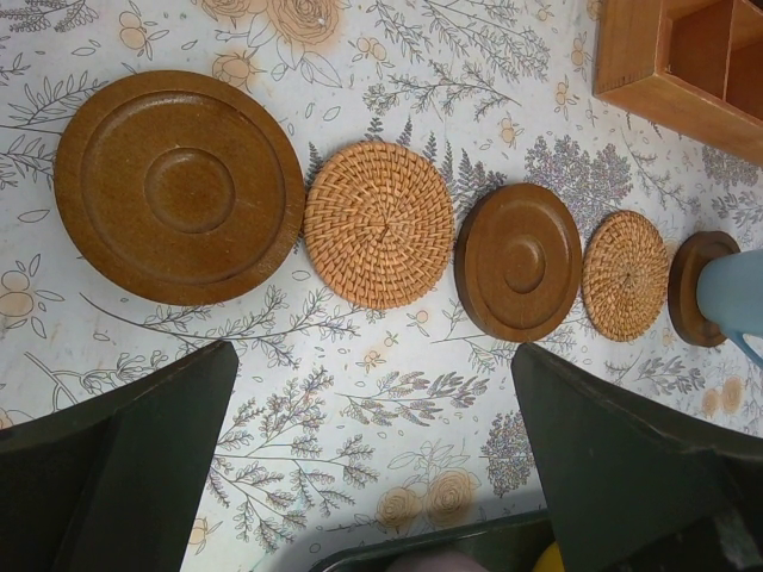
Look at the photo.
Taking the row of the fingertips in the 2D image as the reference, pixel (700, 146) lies above it.
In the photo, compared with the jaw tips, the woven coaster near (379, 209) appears higher.
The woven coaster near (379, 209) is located 13.6 cm from the end effector's fingertips.
